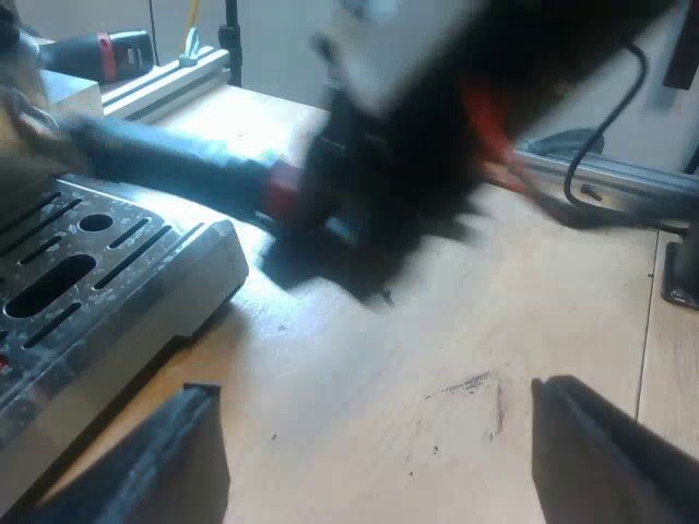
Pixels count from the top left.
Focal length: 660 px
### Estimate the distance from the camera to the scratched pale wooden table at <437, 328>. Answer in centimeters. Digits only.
42.7

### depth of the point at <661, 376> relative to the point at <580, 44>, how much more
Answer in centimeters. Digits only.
21.0

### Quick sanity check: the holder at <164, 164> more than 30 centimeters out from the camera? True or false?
true

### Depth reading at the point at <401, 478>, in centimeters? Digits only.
33.2

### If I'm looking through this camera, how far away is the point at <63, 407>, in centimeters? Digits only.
30.4

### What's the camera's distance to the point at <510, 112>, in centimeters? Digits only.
20.7

